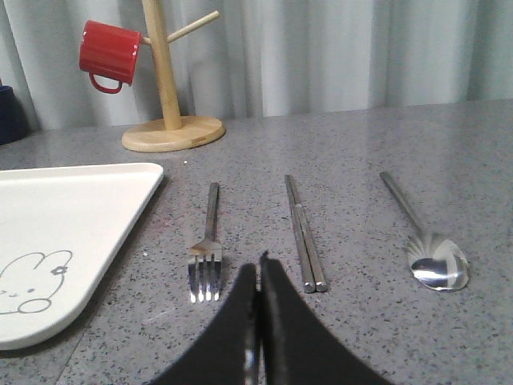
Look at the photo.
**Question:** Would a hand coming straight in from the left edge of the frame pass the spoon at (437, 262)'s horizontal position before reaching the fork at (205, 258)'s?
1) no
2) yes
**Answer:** 1) no

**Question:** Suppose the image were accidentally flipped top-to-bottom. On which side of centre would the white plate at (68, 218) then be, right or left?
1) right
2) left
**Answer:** 2) left

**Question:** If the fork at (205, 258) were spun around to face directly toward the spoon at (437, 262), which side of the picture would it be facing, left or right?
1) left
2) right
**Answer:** 2) right

